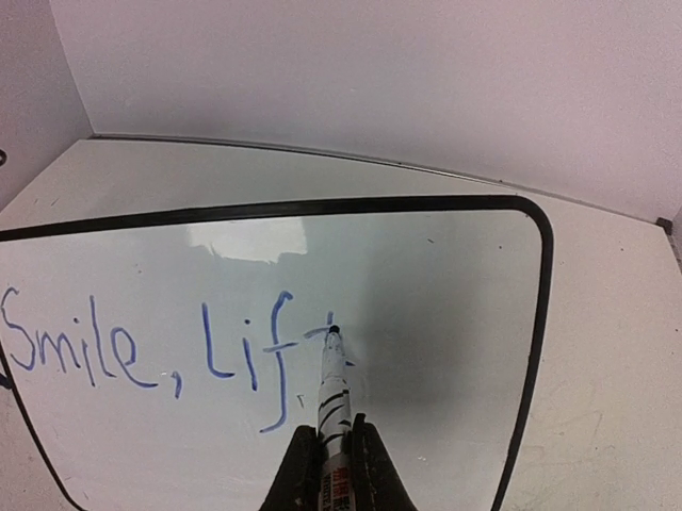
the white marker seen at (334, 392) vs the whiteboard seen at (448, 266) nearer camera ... the white marker
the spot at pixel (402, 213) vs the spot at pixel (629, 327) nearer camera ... the spot at pixel (402, 213)
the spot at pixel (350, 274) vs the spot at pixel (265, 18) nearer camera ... the spot at pixel (350, 274)
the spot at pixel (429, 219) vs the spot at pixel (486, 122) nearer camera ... the spot at pixel (429, 219)
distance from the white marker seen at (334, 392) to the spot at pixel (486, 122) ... 46.1 centimeters
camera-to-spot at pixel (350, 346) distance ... 14.4 centimeters
